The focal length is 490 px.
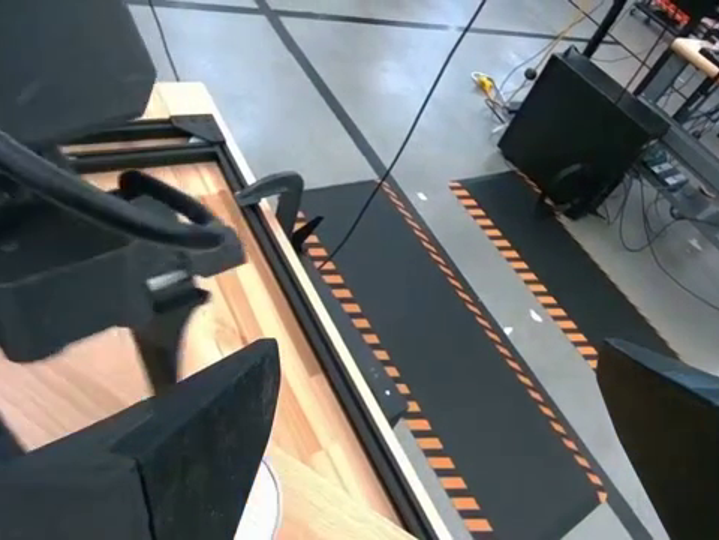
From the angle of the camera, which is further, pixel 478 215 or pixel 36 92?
pixel 478 215

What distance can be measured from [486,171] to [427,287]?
0.919m

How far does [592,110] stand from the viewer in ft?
6.901

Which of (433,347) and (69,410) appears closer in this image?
(69,410)

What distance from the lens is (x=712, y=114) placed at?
99.94 inches

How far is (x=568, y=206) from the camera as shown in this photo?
236.2 centimetres

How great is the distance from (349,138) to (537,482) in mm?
1634

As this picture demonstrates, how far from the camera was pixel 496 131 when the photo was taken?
8.939 ft

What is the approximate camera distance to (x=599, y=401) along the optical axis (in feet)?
5.718

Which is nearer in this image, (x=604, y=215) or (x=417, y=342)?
(x=417, y=342)

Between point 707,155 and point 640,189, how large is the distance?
0.571 m

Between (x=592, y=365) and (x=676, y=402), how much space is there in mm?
1998

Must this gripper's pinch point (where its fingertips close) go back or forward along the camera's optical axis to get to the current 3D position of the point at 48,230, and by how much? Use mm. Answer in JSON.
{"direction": "forward", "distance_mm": 76}

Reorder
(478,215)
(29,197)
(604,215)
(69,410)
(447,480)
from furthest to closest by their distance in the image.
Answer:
(604,215), (478,215), (447,480), (69,410), (29,197)

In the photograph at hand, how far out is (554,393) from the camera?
170.1 centimetres

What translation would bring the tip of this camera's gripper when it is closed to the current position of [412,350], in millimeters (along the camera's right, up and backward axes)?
(164, -254, -1537)

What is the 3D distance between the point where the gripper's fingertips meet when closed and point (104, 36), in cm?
14.3

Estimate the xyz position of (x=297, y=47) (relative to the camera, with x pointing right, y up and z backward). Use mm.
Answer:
(-330, 1201, -2655)

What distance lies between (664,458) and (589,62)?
102.75 inches

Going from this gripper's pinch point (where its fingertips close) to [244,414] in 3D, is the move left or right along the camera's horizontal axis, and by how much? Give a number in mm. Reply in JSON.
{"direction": "left", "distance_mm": 40}

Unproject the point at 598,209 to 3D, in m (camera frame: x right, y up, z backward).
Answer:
(1.276, 0.324, -2.486)

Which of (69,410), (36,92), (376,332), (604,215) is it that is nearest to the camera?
(36,92)

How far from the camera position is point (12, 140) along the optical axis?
14.1 centimetres

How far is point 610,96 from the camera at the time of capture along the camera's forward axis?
205.5 centimetres

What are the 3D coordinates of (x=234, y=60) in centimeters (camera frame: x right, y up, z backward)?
(-60.1, 101.4, -241.1)

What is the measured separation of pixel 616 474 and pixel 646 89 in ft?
6.121

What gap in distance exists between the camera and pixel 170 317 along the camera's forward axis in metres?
0.244
